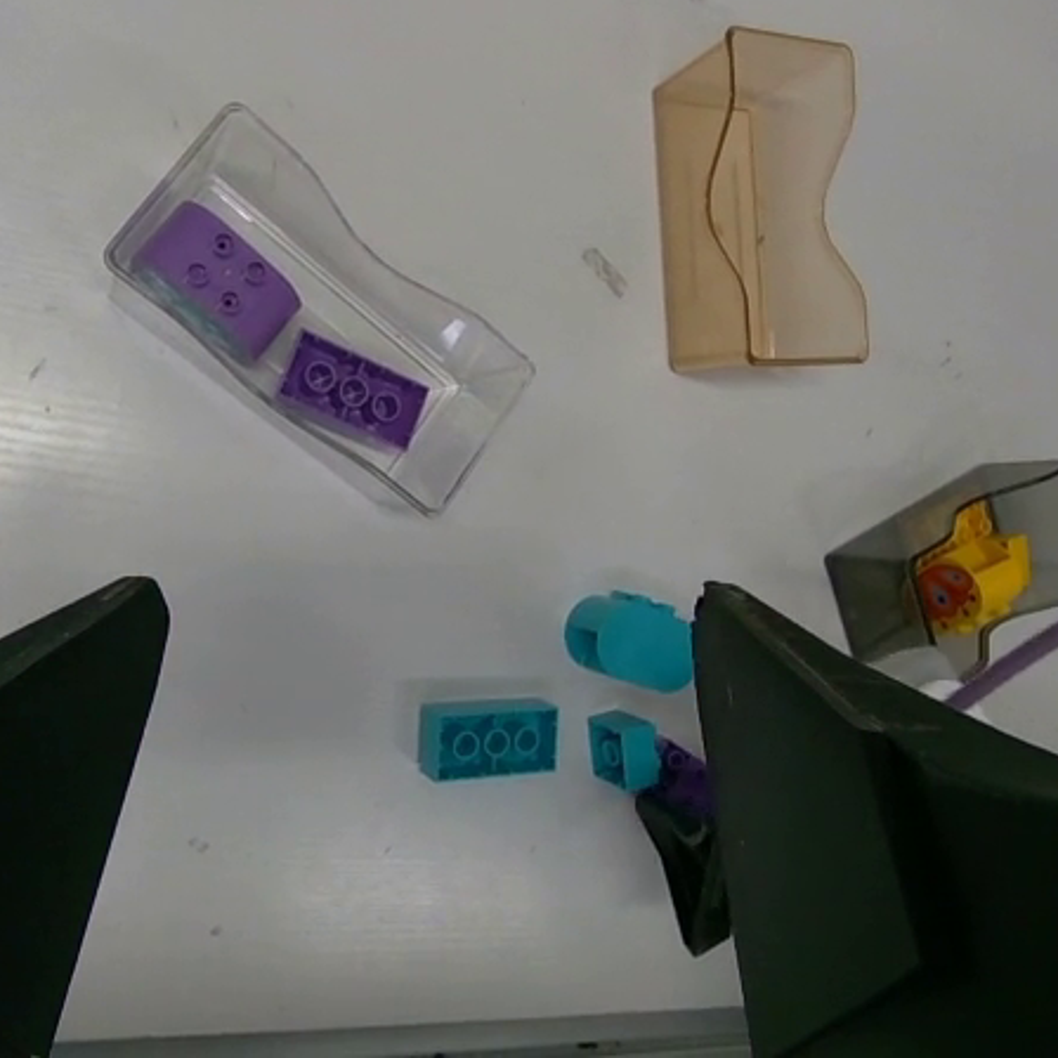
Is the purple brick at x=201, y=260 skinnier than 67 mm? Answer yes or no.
Yes
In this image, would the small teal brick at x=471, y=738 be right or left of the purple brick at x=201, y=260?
right
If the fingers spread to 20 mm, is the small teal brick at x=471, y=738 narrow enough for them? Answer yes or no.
No
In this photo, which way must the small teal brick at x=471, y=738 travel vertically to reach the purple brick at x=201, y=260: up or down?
up
